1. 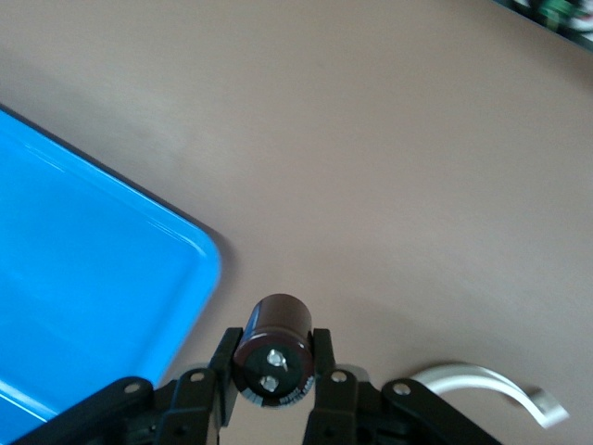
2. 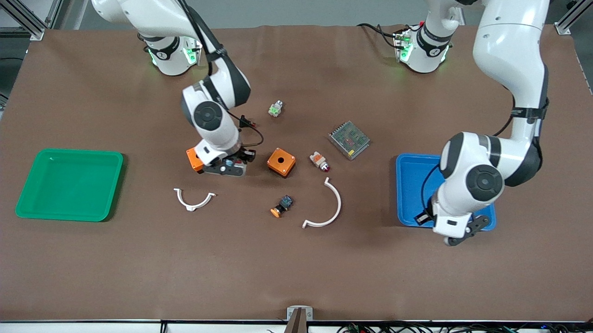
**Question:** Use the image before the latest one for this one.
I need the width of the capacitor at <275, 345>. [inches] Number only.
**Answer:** 1.1

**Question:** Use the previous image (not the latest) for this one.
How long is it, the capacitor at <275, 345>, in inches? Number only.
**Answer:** 1.9

